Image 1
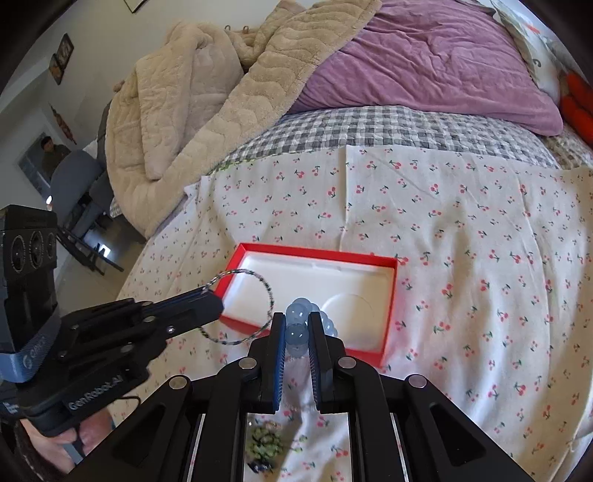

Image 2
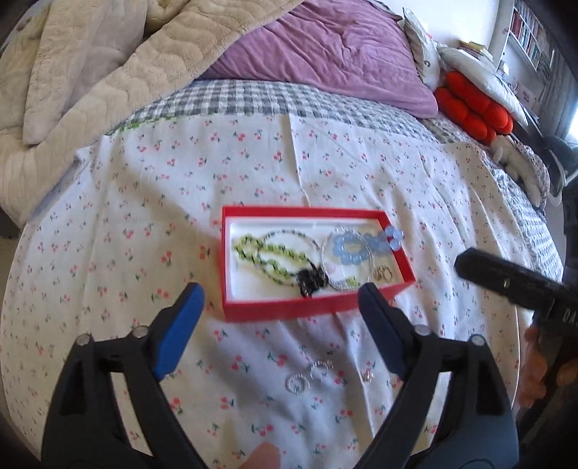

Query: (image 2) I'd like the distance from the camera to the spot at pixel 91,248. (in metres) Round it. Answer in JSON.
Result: {"value_m": 0.21}
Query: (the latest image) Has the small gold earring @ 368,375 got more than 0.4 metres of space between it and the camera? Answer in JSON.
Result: {"value": false}
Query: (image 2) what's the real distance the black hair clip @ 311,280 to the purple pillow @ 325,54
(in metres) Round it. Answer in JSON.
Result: {"value_m": 0.60}
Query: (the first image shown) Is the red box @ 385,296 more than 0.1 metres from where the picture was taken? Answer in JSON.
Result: {"value": true}
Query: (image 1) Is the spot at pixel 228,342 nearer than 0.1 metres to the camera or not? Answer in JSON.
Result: {"value": false}
